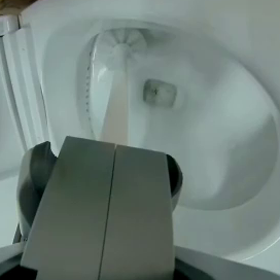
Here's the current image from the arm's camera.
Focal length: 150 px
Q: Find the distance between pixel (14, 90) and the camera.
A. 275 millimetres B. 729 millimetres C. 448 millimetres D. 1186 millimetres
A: A
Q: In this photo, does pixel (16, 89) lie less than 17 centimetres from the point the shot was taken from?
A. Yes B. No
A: B
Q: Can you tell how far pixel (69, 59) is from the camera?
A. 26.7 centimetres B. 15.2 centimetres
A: A
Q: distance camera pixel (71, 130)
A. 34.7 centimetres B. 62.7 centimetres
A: A
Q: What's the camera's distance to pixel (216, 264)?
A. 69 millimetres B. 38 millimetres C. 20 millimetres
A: A
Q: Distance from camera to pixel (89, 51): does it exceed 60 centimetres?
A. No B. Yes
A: A
